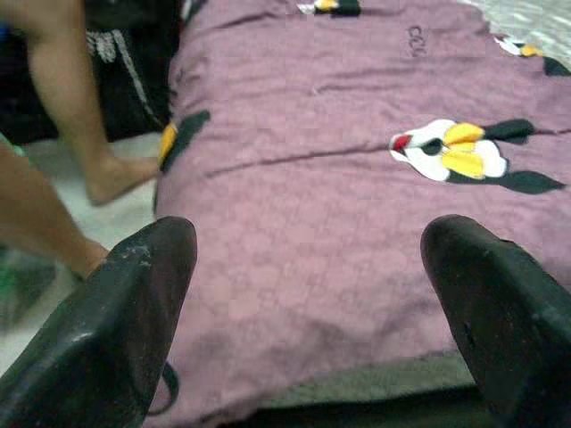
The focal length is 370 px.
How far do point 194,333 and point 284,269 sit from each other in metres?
0.072

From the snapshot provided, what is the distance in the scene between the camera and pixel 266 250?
0.882ft

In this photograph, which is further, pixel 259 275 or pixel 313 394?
pixel 313 394

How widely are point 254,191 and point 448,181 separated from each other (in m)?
0.168

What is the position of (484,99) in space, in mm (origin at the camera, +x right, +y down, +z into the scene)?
(234, -135, 427)

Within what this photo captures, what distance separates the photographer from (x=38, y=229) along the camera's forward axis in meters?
0.539

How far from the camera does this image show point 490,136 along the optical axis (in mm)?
357

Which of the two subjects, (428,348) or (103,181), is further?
(103,181)

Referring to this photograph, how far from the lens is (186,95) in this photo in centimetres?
50.9

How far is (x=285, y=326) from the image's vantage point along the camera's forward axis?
0.756 feet

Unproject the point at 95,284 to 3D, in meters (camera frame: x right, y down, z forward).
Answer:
(-0.033, 0.012, 0.063)

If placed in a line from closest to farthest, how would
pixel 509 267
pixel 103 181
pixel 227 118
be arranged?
pixel 509 267 < pixel 227 118 < pixel 103 181

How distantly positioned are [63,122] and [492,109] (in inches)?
33.61

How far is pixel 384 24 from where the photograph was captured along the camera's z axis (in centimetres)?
61.5

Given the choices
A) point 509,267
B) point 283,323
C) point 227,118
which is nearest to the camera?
point 509,267

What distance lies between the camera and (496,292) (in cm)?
6.9

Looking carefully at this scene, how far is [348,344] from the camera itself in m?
0.228

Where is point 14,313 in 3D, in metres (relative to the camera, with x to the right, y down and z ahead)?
(-0.565, 0.208, 0.757)

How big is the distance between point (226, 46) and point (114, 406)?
1.909ft

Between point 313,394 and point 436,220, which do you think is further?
point 313,394

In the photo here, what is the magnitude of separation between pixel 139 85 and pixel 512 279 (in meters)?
1.138

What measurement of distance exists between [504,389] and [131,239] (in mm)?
79

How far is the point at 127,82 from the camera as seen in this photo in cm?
102.5
